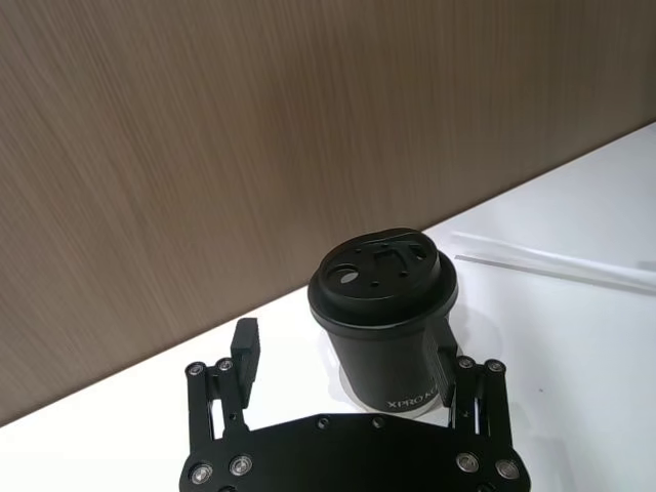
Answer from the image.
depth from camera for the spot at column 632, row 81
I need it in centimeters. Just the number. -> 55.1
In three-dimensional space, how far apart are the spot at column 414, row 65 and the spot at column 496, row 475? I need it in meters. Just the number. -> 0.373
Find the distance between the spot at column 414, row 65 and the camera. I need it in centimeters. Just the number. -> 39.0
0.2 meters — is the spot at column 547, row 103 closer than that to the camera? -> no
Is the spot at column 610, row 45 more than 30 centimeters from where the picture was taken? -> yes
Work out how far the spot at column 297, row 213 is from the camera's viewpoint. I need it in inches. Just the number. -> 15.4
